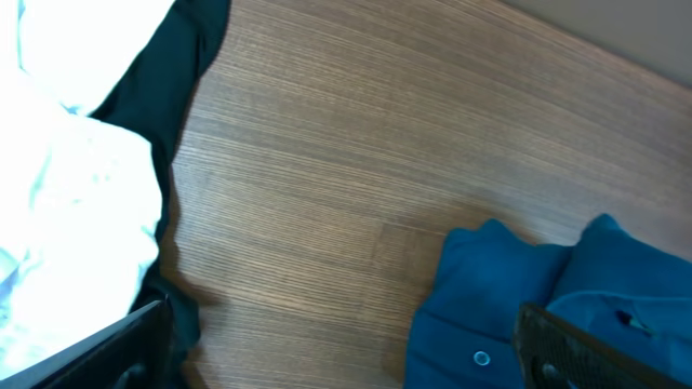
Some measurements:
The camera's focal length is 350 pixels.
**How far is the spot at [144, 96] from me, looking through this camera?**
29.1 centimeters

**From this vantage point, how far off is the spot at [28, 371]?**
6.0 centimeters

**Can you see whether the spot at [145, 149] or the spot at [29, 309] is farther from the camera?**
The spot at [145, 149]

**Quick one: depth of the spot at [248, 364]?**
29.9 centimeters

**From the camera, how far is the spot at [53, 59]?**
27.1 centimeters

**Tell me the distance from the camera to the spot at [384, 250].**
33.8 centimeters

